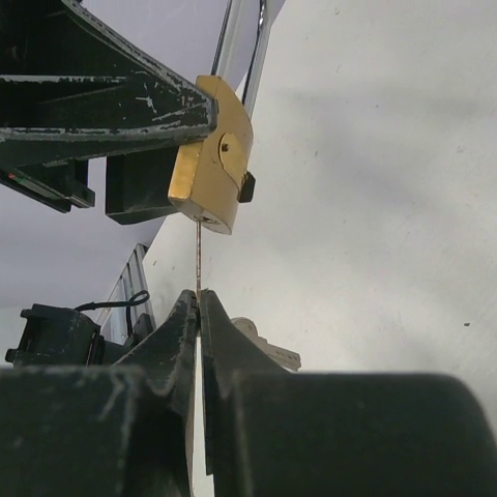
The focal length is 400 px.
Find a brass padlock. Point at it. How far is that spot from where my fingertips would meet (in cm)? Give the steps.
Where the fingertips would meet: at (199, 299), depth ~ 14.9 cm
Brass padlock: at (209, 175), depth ~ 14.0 cm
Ahead = object depth - fingertip depth = 14.0 - 14.9 = -0.9 cm
Right of the fingertips ~ 0.4 cm
Down from the fingertips ~ -4.4 cm
Total distance = sqrt(ahead**2 + right**2 + down**2) = sqrt((-0.9)**2 + 0.4**2 + (-4.4)**2) = 4.5 cm
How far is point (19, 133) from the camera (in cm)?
13.0
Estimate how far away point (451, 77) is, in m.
0.25
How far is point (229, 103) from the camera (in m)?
0.14
